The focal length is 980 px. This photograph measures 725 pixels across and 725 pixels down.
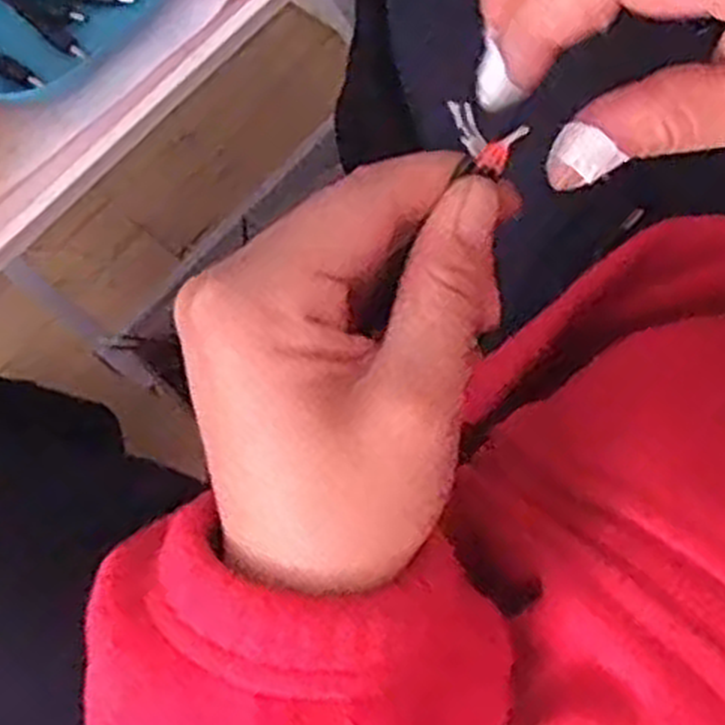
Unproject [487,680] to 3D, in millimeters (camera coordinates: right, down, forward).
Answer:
(32, 80, 248)

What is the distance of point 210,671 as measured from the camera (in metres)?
0.23

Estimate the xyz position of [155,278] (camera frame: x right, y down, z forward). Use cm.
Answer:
(-20.2, -8.4, 97.2)

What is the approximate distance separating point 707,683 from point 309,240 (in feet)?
0.43

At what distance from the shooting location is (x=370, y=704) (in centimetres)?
22.5

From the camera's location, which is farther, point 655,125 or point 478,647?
point 478,647

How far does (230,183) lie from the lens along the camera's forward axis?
1024 mm

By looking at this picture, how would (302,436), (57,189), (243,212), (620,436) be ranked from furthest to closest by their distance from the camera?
(243,212) > (57,189) > (620,436) > (302,436)

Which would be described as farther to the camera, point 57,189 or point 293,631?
point 57,189

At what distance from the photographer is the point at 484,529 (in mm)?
309

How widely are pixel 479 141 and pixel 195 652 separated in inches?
5.41

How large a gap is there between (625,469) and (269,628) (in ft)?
0.36

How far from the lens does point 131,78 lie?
0.44 m

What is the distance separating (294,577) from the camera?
0.22 metres

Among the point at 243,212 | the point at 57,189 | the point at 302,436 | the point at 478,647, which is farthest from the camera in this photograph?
the point at 243,212

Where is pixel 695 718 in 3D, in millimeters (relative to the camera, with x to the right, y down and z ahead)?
(71, 76, 208)

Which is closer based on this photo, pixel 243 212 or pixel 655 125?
pixel 655 125

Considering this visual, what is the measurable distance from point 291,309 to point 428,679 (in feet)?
0.31

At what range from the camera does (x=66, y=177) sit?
44.0cm

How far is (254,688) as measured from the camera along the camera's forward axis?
0.727ft

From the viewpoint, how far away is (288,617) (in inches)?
8.81

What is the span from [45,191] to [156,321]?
16.53 inches

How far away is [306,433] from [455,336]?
42mm
